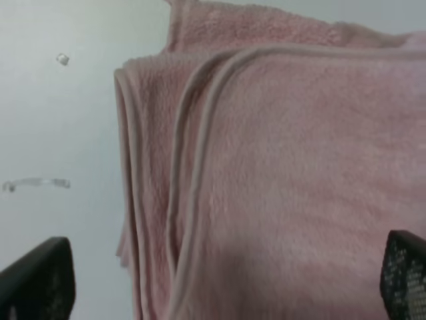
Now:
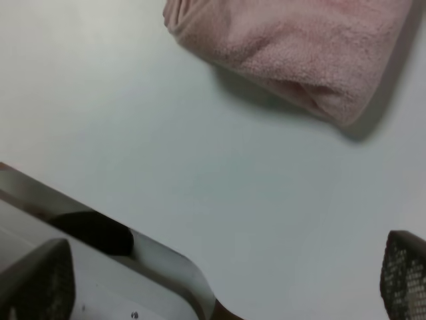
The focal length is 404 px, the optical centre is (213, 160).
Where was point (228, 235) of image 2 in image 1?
out of view
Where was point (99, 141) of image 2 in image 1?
out of view
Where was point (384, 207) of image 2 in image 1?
out of view
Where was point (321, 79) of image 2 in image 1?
out of view
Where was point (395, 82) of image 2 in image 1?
out of view
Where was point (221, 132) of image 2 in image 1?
out of view
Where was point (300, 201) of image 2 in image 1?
out of view
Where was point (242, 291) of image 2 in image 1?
out of view
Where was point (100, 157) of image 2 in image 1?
out of view
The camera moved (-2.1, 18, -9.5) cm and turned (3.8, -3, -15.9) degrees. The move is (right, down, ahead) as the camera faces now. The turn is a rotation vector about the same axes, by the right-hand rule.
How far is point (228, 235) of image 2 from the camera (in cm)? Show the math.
In image 1: out of view, so can't triangulate
Depth ≈ 35.5 cm
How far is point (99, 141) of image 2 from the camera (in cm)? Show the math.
In image 1: out of view, so can't triangulate
Depth ≈ 36.3 cm
